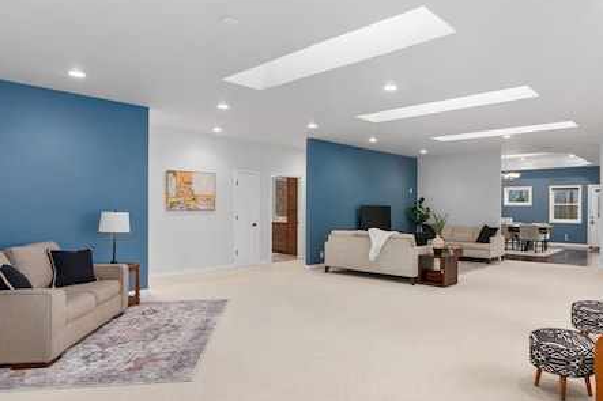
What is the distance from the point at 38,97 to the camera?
5.23 metres

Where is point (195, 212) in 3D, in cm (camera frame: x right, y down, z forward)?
(-202, 24, 821)

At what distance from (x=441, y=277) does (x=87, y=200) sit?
528 centimetres

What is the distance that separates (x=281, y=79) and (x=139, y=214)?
2874 mm

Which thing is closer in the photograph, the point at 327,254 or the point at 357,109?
the point at 357,109

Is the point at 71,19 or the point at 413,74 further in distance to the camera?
the point at 413,74

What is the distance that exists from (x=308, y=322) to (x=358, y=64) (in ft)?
9.28

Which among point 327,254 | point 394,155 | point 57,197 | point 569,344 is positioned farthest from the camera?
point 394,155

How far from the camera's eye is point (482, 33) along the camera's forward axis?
3237mm

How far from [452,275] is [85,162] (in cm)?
569

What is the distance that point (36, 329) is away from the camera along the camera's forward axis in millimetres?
3518

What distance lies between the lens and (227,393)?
2.93 m

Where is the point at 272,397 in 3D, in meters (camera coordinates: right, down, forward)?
(-0.19, 1.35, 2.85)

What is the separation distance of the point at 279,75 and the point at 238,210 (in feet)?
14.7

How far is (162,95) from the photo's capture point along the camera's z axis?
216 inches

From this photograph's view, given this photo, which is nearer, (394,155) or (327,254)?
(327,254)

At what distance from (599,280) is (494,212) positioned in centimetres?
347

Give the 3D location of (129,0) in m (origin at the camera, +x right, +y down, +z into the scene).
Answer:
(-1.16, -1.37, 2.97)

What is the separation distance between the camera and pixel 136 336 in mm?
4291

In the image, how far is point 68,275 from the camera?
4.68 m

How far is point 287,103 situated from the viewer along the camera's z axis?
5.76 meters

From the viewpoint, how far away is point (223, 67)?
4296mm

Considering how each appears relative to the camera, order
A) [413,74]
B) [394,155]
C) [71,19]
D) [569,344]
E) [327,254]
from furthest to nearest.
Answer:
[394,155] → [327,254] → [413,74] → [71,19] → [569,344]
